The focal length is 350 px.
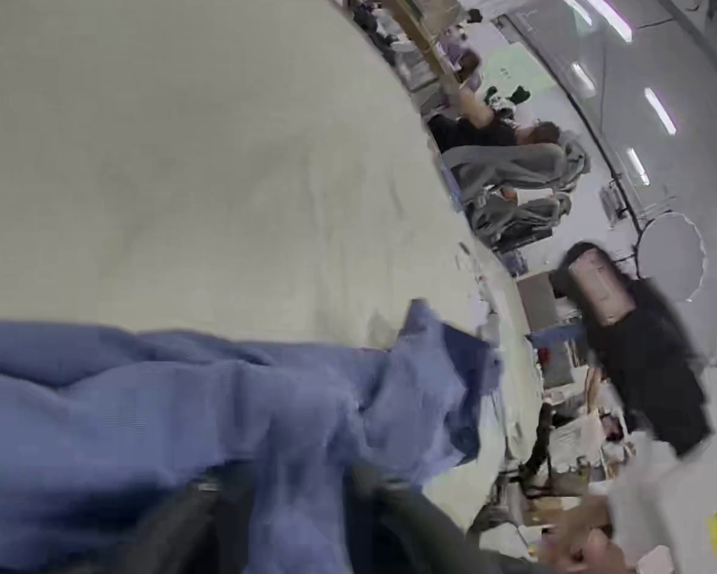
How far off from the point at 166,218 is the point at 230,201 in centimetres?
4.6

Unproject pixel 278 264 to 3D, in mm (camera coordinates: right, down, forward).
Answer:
(-46, -13, 196)

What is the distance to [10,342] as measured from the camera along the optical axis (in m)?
0.066

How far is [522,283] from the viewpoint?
3.355 m

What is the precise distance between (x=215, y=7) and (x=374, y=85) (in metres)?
0.469

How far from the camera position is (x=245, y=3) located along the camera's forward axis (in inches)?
12.02

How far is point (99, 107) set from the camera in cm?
11.9

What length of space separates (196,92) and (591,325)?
267 mm

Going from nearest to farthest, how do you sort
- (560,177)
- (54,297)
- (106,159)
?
(54,297) → (106,159) → (560,177)

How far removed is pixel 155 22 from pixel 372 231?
0.258 m

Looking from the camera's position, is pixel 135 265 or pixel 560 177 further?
pixel 560 177

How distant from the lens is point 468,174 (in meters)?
1.470

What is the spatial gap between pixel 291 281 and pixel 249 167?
0.077 meters

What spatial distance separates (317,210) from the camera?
0.841 feet

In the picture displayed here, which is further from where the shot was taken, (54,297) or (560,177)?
(560,177)

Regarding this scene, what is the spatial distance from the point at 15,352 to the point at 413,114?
3.456 ft

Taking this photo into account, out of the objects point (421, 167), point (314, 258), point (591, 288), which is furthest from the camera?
point (421, 167)

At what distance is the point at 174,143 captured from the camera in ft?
0.507

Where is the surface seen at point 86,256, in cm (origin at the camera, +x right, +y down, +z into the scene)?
(-9.8, -1.3, 10.0)

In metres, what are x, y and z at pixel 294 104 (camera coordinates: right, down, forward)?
(-0.053, -0.170, 0.293)

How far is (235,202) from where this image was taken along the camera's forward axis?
7.12 inches

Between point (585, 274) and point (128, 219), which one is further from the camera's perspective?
point (585, 274)

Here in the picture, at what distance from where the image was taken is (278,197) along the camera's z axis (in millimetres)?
219
